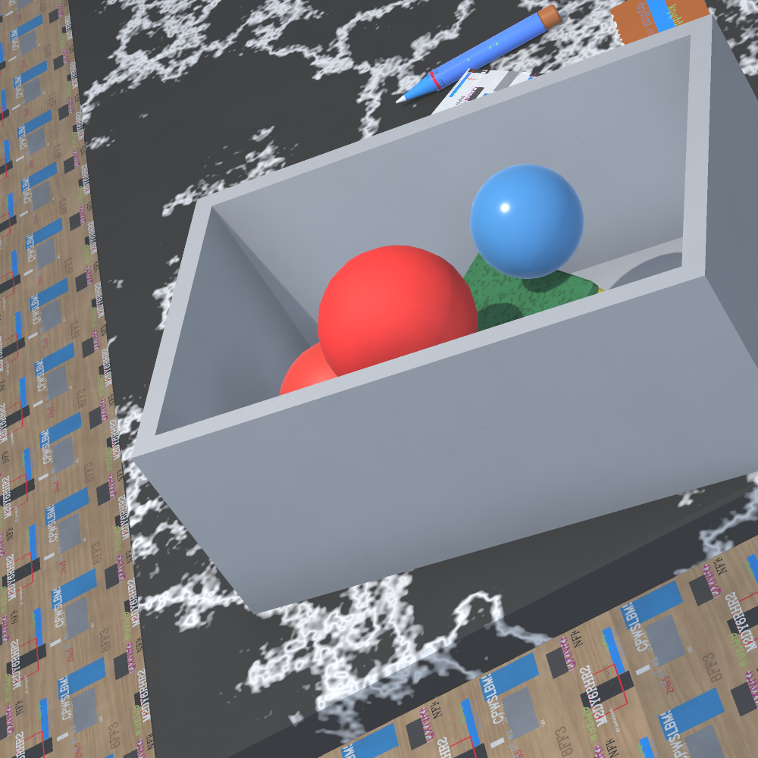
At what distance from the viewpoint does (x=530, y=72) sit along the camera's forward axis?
157.1 cm

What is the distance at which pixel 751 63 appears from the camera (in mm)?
1464

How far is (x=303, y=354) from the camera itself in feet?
4.389

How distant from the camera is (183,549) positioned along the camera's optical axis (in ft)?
4.596

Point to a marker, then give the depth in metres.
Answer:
(486, 51), 1.593 metres

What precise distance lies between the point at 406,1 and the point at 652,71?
1.404 ft

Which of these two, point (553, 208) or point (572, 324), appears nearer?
point (572, 324)

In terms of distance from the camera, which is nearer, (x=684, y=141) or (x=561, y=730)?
(x=684, y=141)

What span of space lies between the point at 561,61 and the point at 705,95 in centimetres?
32.6

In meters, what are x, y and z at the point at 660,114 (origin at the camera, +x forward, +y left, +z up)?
(1.324, -0.143, 0.134)

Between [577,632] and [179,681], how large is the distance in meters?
1.326

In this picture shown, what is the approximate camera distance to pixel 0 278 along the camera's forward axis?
3701 millimetres

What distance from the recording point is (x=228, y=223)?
140.4 cm

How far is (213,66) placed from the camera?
177.4 centimetres

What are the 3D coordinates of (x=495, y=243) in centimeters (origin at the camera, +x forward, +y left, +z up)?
(127.7, -5.7, 6.6)

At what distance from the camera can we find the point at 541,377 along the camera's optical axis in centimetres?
119.9

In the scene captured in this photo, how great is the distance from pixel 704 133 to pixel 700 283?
0.103 m
